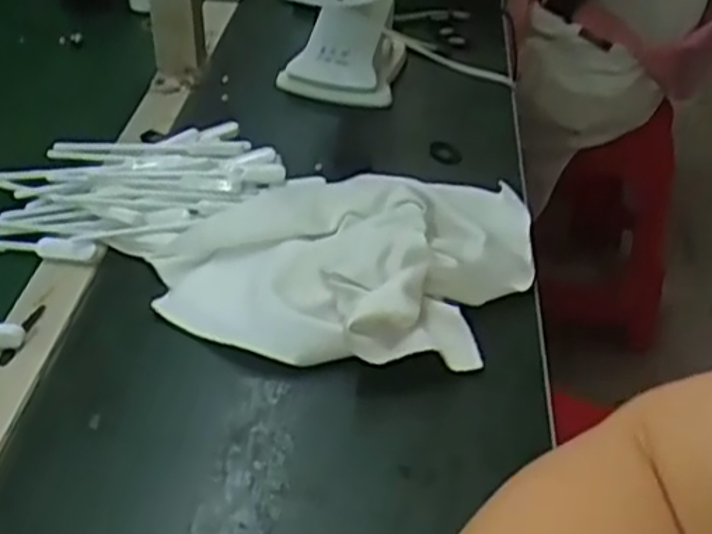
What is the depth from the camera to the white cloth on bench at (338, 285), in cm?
57.0
